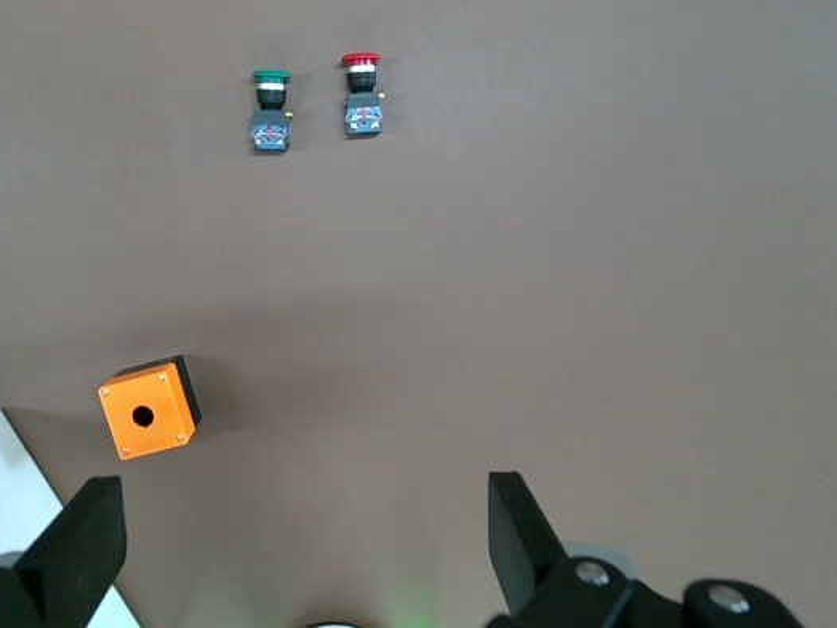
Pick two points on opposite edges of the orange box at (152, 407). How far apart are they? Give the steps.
True span ~ 8.7 cm
Edge pixels: (107, 420), (193, 396)
Span in pixels = sqrt((193 - 107)**2 + (420 - 396)**2) = 89 px
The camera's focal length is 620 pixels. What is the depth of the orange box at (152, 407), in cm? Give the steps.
Distance = focal length * true span / span in pixels = 620 * 8.7 / 89 = 60.6 cm
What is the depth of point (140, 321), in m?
0.67
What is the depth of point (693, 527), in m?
0.70
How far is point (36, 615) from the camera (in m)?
0.09
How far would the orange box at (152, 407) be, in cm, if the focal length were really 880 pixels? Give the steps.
Distance = focal length * true span / span in pixels = 880 * 8.7 / 89 = 86.0 cm
